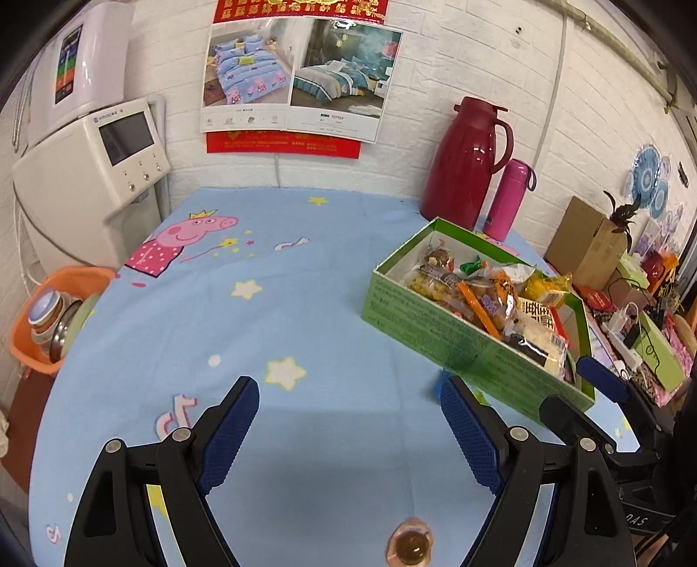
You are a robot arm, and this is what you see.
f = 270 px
How far does point column 152, row 427 lie from the point of view of this shot (inches)? Number only. 6.9
Next: point column 523, row 156 or point column 313, row 523, which is closer to the camera? point column 313, row 523
is point column 231, row 124 more distant from the lens than point column 520, row 229
Answer yes or no. No.
